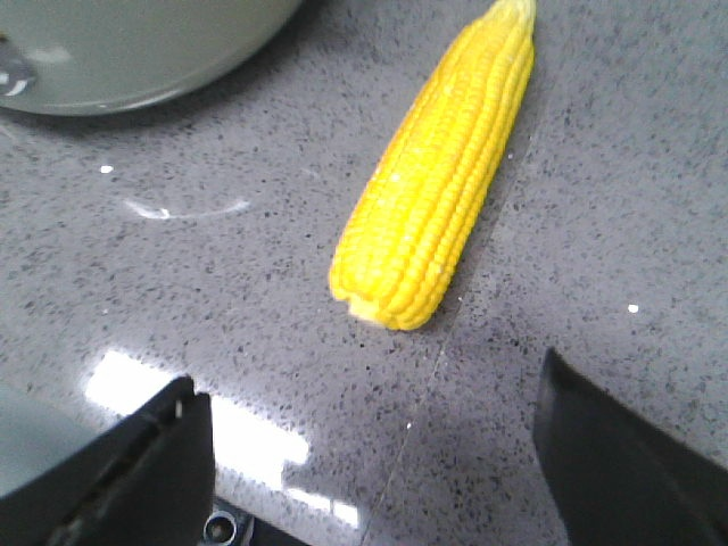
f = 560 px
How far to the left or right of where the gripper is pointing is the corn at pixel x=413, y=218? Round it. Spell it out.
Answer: right two centimetres
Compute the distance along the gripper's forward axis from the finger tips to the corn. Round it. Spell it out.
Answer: twelve centimetres
